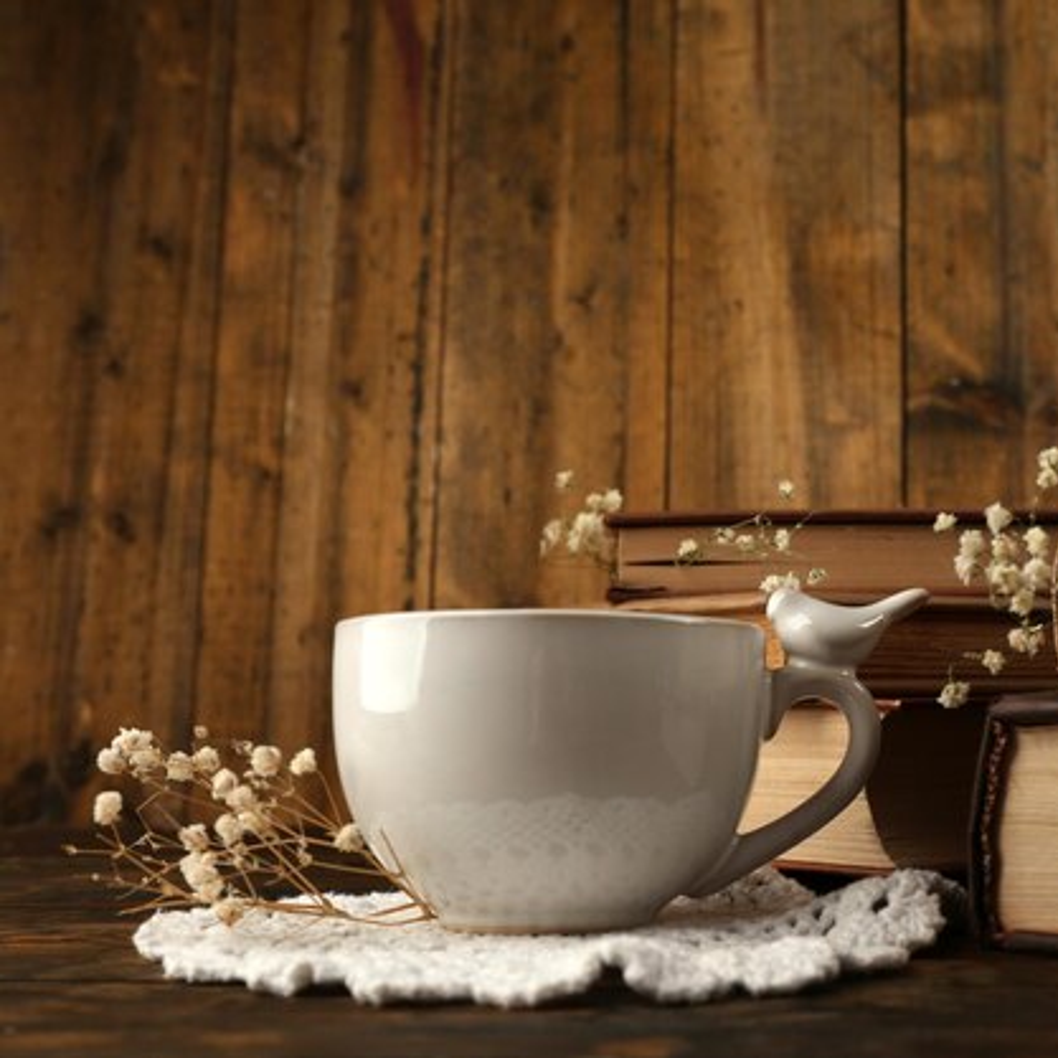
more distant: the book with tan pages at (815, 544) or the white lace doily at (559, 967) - the book with tan pages
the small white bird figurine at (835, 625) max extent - 3.6 cm
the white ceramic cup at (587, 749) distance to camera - 50.1 cm
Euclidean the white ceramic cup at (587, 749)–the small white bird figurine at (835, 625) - 8.2 cm
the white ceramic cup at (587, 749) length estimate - 11.7 cm
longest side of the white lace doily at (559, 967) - 17.1 cm
